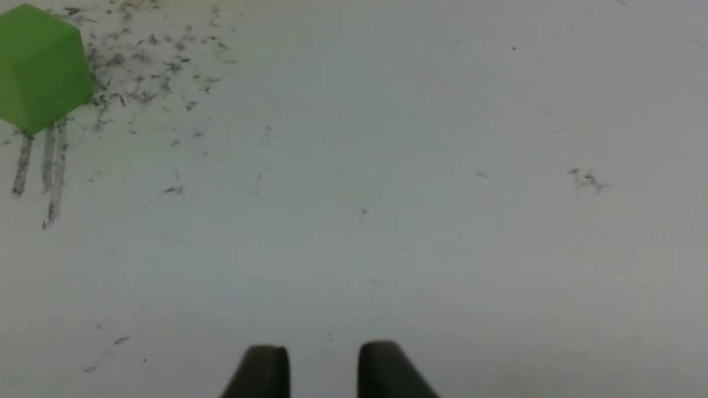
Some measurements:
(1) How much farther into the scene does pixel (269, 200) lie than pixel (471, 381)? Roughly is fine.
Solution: 2 inches
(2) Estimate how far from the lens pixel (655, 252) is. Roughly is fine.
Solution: 11 inches
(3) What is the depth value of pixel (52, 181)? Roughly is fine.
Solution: 12 inches
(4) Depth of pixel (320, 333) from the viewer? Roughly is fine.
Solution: 10 inches
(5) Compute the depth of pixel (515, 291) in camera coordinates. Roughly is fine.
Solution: 11 inches
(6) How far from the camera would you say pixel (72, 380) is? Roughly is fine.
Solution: 9 inches
